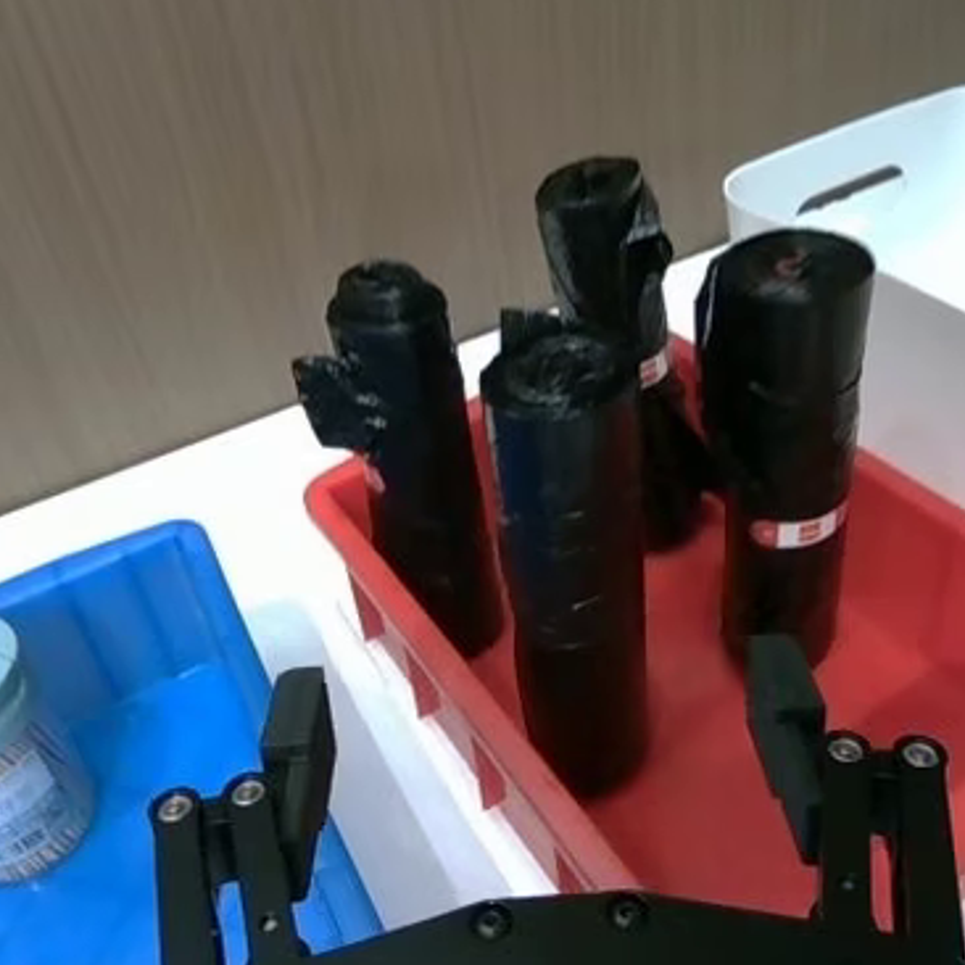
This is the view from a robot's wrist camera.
* **width of the tall black cylindrical plastic roll @ (x=787, y=293) in scene:** 46 millimetres
